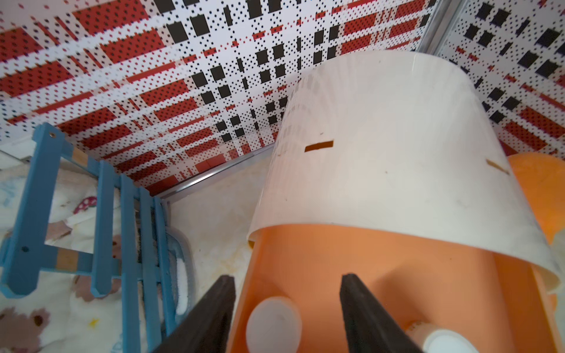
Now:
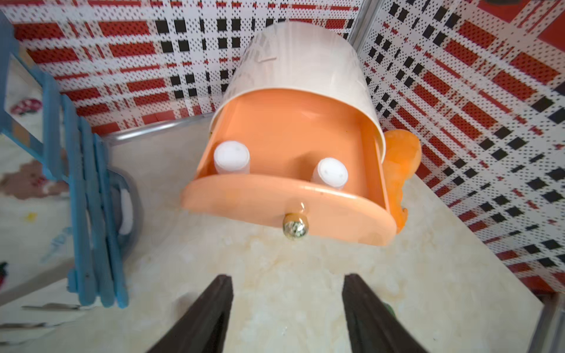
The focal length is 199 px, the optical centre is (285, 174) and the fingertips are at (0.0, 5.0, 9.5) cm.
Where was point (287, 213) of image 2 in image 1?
out of view
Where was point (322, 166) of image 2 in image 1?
[430, 349]
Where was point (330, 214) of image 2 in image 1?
out of view
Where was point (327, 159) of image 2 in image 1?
[437, 336]
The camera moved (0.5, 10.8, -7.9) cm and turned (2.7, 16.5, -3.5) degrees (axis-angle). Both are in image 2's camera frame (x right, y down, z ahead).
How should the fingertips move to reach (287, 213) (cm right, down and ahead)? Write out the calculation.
Match in image 1: out of view, so can't triangulate
Estimated depth ≈ 17.0 cm
Right of the camera = (x − centre x) × depth ÷ focal length = (287 − 285) × 17.0 ÷ 199 = 0.2 cm
Down from the camera = (y − centre y) × depth ÷ focal length = (213 − 174) × 17.0 ÷ 199 = 3.3 cm
From the fingertips = (right, down, depth) − fingertips = (0.2, 3.3, 17.0) − (0.0, 5.0, 9.5) = (0.2, -1.7, 7.5) cm
Is that point where the fingertips would close? no
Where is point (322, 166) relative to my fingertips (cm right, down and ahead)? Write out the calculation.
Match in image 1: (430, 349)
Lens distortion: small
With the camera's turn undone = (430, 349) rotated by (-2.7, -16.5, 3.5) degrees = (350, 346)
Shift in y = 346 − 166 = 180 px
Pixels from centre = 346 − 174 = 172 px
Depth = (focal length × move down − pixels from centre × move ahead) ÷ shift = (199 × 10.8 − 172 × (-7.9)) ÷ 180 = (2149.2 − (-1358.8)) ÷ 180 = 3508 ÷ 180 = 19.5 cm
Right of the camera = (x − centre x) × depth ÷ focal length = (322 − 285) × 19.5 ÷ 199 = 3.6 cm
Down from the camera = (y − centre y) × depth ÷ focal length = (166 − 174) × 19.5 ÷ 199 = -0.8 cm
From the fingertips = (right, down, depth) − fingertips = (3.6, -0.8, 19.5) − (0.0, 5.0, 9.5) = (3.6, -5.8, 10.0) cm
Is that point where the fingertips would close? no
